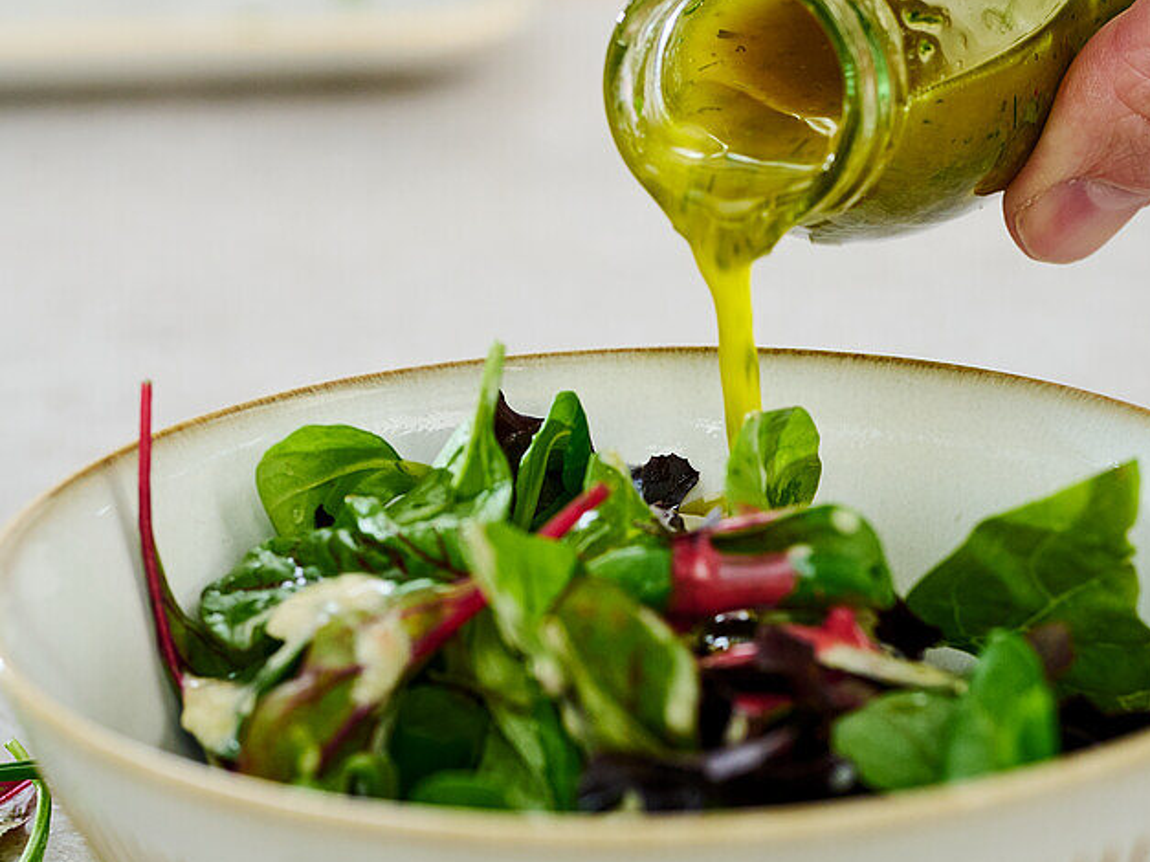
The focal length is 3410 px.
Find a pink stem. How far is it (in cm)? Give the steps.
Position in the image: (147, 536)
Endpoints: (140, 387), (180, 690)
Size in the image = √((180 - 140)² + (690 - 387)²) = 306 px
Actual size ≈ 3.7 cm
Distance = focal length × actual size / size in the image = 3410 × 3.7 / 306 = 41.2 cm
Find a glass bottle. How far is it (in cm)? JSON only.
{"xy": [873, 30], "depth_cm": 41.2}
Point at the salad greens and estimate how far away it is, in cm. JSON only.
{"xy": [642, 622], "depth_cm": 36.9}
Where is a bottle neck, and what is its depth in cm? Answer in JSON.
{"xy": [756, 83], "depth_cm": 44.8}
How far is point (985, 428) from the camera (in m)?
0.44
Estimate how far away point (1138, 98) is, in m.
0.45
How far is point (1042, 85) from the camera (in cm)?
45.2
